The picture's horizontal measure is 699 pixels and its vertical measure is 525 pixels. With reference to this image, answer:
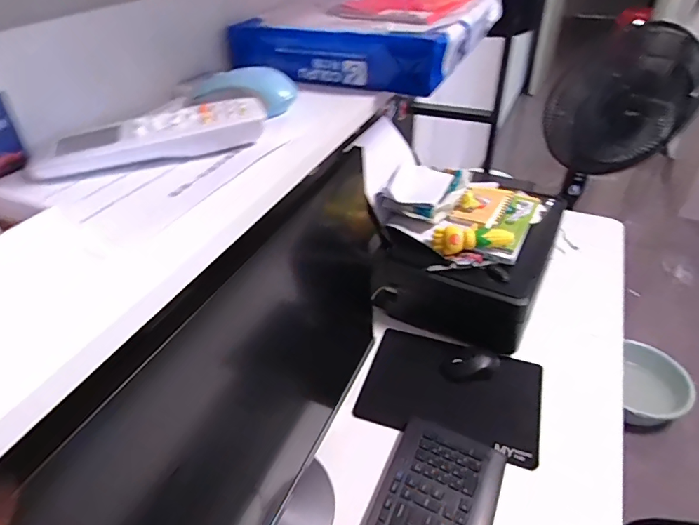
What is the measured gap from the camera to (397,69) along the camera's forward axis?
1.412 ft

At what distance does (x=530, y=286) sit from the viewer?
0.81 m

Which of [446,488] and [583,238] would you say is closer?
[446,488]

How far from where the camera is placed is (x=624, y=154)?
4.947ft

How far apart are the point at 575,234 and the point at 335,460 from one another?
2.643ft

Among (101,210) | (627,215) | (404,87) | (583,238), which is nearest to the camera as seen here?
(101,210)

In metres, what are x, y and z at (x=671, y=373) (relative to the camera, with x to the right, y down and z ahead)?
(1.162, 0.401, 1.702)

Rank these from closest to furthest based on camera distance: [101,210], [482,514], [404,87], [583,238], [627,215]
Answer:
[101,210] → [404,87] → [482,514] → [583,238] → [627,215]

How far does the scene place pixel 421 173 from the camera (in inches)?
39.46

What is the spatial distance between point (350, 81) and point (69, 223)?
284 mm

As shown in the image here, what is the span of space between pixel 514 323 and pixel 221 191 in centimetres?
63.5

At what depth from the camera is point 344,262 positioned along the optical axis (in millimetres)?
889

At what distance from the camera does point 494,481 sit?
67.1 cm

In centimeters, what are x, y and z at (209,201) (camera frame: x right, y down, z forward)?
(-9.4, -4.1, 31.7)

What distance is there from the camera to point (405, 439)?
711mm

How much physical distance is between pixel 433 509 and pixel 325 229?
0.49 meters

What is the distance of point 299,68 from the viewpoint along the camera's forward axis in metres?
0.47

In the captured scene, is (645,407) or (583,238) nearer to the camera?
(583,238)

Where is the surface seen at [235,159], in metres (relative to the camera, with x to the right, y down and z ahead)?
(-0.082, -0.074, 0.340)

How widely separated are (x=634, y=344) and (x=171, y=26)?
1796 mm

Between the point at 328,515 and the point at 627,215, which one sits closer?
the point at 328,515

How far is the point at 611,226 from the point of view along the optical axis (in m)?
1.20

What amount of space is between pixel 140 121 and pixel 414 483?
1.879 ft
